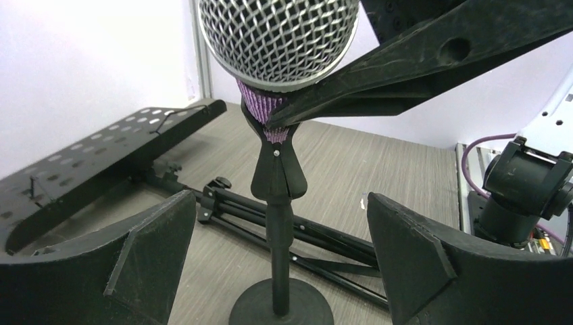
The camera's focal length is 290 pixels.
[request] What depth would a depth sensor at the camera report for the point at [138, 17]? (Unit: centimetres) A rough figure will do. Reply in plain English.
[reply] 65 centimeters from the camera.
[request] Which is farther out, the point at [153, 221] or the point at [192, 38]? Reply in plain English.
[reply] Looks like the point at [192, 38].
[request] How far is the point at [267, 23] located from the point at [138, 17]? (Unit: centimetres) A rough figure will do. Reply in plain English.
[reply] Best guess: 71 centimeters.
